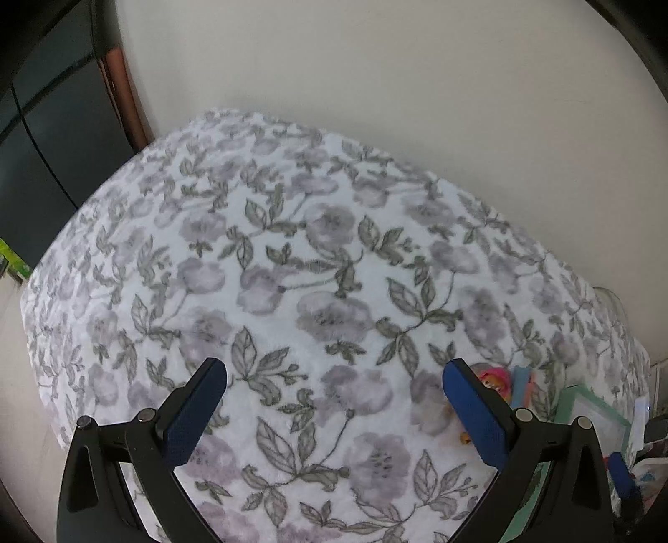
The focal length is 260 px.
**I'd like to know which is nearer the camera: the surface at (x=437, y=159) or the surface at (x=515, y=143).
A) the surface at (x=515, y=143) B) the surface at (x=437, y=159)**
A

**What distance separates the surface at (x=165, y=236) from the surface at (x=515, y=143)?
A) 32.2 centimeters B) 12.2 centimeters C) 19.8 centimeters D) 52.4 centimeters**
D

**How much extra distance from the camera does the surface at (x=368, y=97) have compared with the surface at (x=420, y=473)?
A) 5.8 centimeters B) 9.9 centimeters C) 3.4 centimeters D) 16.9 centimeters**
D

**Give me the depth of the surface at (x=165, y=236).
A) 59.2 centimeters B) 237.1 centimeters C) 29.6 centimeters D) 118.4 centimeters**
C

